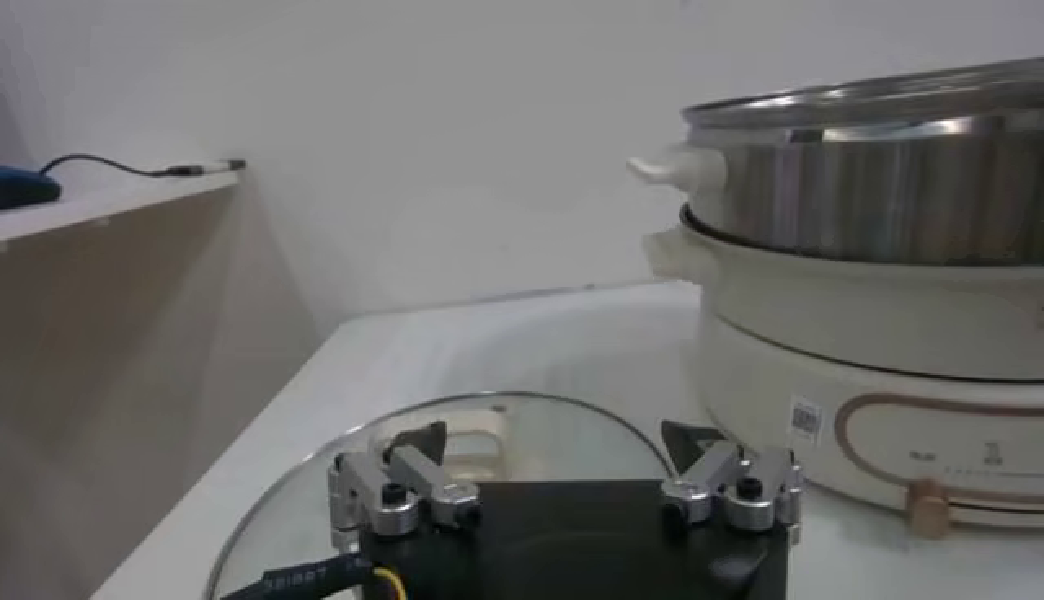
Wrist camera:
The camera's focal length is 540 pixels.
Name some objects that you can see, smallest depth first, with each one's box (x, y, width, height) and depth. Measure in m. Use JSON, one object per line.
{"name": "glass pot lid", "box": [683, 59, 361, 70], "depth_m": 0.200}
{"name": "stainless steel steamer pot", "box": [630, 59, 414, 207], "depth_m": 0.219}
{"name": "white electric cooker", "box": [630, 59, 414, 477], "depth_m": 0.250}
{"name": "glass pot lid", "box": [206, 393, 464, 205], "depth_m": 0.314}
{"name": "dark blue object", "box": [0, 166, 62, 44], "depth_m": 0.453}

